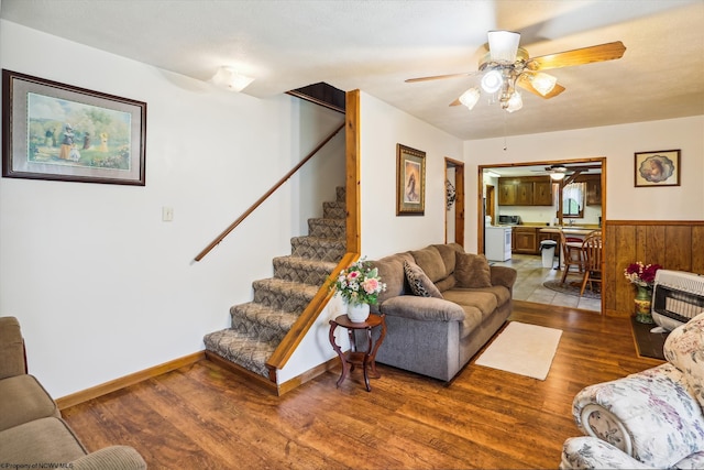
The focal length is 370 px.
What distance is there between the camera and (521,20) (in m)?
1.96

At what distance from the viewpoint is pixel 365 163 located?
3.26m

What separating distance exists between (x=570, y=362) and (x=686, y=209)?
253 cm

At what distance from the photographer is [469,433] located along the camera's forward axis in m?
2.11

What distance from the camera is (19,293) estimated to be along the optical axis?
2189 millimetres

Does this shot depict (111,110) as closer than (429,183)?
Yes

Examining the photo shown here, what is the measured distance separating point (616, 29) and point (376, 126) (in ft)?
6.04

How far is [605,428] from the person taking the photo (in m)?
1.30

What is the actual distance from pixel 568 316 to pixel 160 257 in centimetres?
447

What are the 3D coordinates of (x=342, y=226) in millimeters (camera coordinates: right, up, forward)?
(-96, 91, 3795)

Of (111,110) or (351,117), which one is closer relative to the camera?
(111,110)

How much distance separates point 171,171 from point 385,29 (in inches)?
74.7

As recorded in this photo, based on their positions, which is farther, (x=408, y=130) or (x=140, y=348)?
(x=408, y=130)

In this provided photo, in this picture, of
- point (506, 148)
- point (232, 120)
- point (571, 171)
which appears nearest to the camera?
point (232, 120)

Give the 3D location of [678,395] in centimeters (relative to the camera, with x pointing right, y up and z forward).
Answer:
(121, -60, 137)

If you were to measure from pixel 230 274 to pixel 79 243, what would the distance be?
1175mm

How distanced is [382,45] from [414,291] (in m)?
1.90

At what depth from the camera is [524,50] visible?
217 centimetres

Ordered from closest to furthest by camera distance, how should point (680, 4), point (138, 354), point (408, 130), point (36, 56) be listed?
point (680, 4) < point (36, 56) < point (138, 354) < point (408, 130)

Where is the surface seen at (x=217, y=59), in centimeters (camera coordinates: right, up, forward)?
(-93, 121, 255)

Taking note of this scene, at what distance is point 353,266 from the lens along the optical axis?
9.03ft

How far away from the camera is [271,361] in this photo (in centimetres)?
260

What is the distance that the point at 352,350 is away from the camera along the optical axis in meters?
3.13
